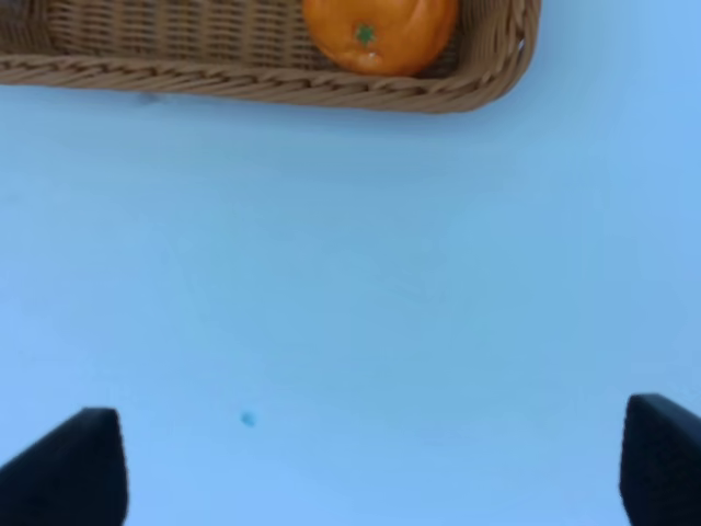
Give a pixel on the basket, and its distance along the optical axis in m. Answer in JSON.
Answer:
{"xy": [274, 88], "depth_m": 0.334}

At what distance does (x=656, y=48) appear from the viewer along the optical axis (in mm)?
377

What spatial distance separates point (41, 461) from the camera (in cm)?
9.5

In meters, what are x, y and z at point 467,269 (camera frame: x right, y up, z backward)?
(0.066, -0.001, -0.369)

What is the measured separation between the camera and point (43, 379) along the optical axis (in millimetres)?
378

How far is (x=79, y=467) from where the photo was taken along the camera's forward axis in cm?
10.1

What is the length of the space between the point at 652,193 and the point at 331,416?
0.22 m

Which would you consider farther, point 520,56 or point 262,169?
point 262,169

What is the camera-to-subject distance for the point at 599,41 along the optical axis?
38.0cm

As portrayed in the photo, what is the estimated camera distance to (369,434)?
0.36 m

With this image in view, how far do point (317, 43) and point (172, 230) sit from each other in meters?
0.13

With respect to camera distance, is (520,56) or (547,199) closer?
(520,56)

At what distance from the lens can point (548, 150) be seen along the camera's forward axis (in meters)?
0.38

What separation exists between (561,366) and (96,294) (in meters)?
0.26

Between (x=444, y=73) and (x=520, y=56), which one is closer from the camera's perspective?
(x=520, y=56)

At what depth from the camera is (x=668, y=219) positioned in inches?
14.38

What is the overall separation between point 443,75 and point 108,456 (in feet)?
1.03

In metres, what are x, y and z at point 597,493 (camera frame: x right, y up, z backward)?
(0.130, -0.118, -0.349)

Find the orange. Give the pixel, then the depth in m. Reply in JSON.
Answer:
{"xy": [377, 26], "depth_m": 0.333}
